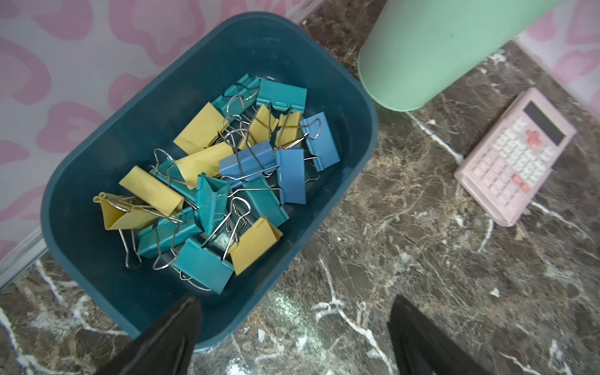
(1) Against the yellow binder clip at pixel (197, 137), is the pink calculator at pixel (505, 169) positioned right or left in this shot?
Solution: Right
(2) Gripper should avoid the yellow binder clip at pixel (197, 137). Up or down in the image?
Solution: Down
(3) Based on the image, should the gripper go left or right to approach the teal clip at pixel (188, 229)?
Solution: Left
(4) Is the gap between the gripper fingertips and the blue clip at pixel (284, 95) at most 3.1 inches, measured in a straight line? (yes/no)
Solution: No
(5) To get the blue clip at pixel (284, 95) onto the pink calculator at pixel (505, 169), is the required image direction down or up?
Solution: Down
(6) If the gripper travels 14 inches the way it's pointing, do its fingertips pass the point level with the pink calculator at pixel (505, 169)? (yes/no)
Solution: Yes
